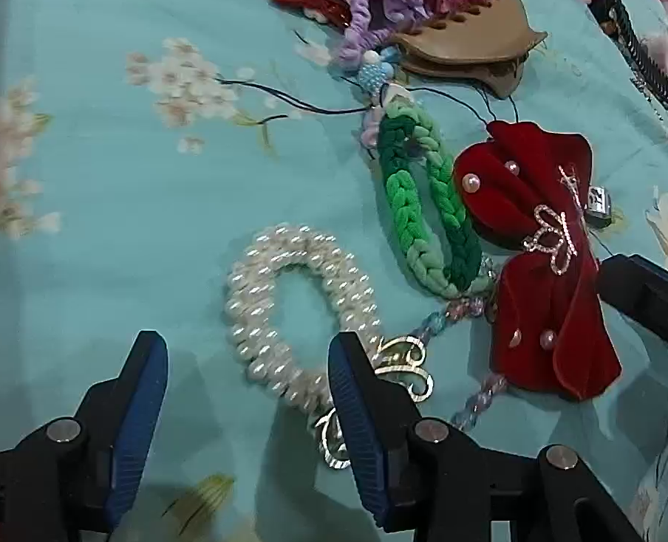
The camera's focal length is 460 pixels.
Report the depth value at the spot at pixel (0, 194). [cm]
Estimated at 11.4 cm.

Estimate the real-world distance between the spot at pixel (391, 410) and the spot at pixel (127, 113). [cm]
Approximately 12.9 cm.

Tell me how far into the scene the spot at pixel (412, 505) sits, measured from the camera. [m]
0.072 m.

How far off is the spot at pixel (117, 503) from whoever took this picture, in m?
Estimated at 0.066 m.

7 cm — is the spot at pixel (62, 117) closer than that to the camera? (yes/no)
no

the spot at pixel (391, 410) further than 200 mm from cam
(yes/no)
no

